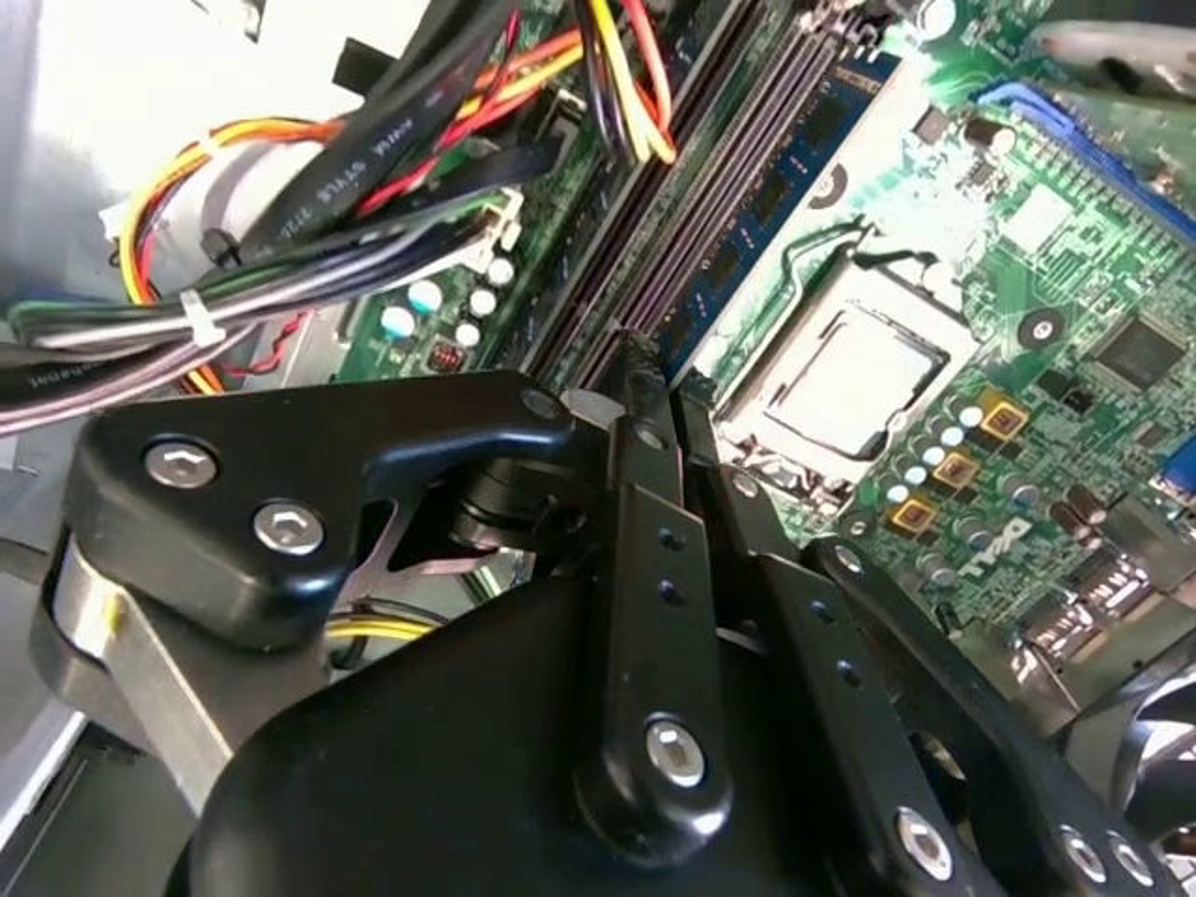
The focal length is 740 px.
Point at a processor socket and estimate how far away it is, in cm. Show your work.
Position in the image: (869, 350)
Edges: (783, 457), (919, 290)
Size in pixels = sqrt((919 - 783)**2 + (457 - 290)**2) = 215 px
True size ~ 5.5 cm
Distance = focal length * true size / size in pixels = 740 * 5.5 / 215 = 18.9 cm
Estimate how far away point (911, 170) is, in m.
0.169
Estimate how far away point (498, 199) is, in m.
0.147
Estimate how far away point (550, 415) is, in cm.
11.3
